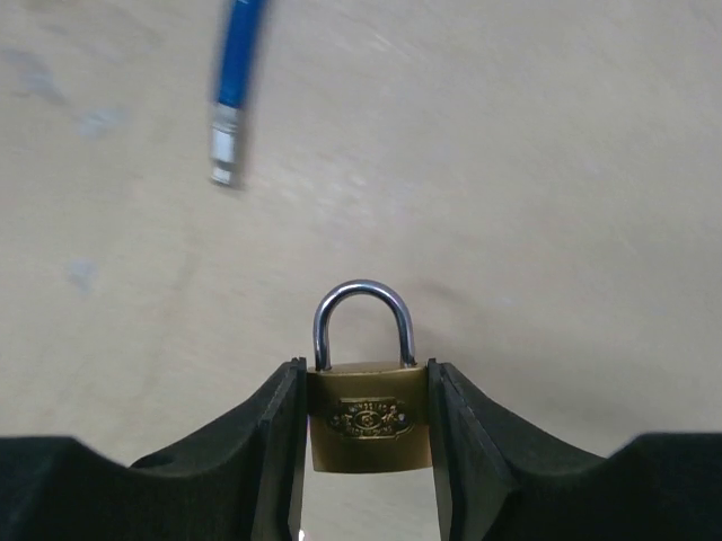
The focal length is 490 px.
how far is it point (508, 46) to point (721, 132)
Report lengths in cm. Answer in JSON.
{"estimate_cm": 8.1}
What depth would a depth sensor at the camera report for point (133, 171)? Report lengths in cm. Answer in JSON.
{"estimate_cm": 22.0}
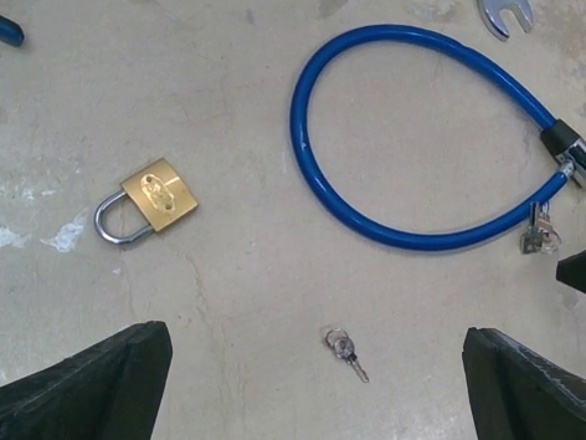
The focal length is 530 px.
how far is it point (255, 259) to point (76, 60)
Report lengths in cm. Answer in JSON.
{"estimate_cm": 16.5}
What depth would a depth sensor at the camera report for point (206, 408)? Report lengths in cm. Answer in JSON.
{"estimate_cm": 31.9}
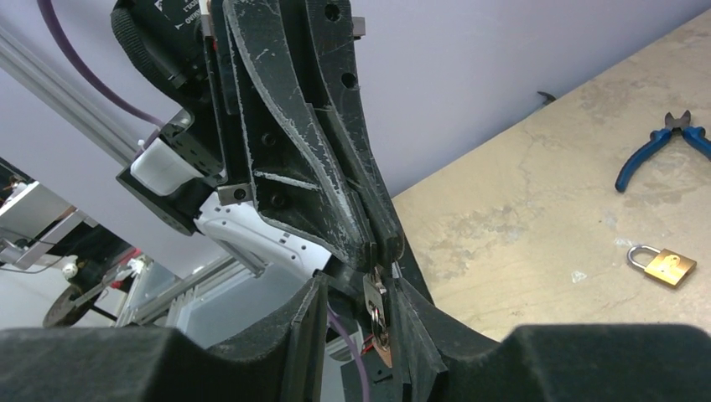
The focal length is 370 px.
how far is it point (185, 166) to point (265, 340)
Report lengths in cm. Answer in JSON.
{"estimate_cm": 36.4}
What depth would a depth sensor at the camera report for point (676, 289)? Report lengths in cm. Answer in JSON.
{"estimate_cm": 38.2}
